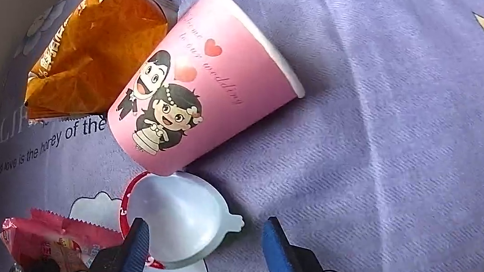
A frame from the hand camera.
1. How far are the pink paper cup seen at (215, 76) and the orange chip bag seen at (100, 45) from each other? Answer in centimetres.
Straight line: 8.0 cm.
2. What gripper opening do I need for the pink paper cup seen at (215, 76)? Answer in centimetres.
5.6 cm
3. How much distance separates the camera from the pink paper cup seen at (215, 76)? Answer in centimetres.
Estimated at 11.4 cm.
